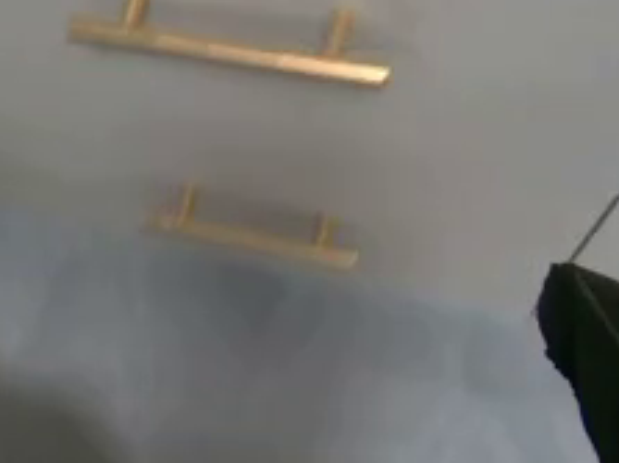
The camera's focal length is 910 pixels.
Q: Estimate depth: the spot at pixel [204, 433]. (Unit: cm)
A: 76.1 centimetres
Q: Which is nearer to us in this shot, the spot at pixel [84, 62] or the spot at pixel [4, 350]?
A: The spot at pixel [84, 62]
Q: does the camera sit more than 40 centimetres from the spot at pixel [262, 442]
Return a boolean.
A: True
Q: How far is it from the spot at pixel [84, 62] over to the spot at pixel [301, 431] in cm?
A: 38.4 centimetres
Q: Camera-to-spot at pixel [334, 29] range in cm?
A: 43.3 centimetres
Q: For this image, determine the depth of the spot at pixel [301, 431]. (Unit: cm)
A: 76.1 centimetres
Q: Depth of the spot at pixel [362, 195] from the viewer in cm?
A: 61.1 centimetres
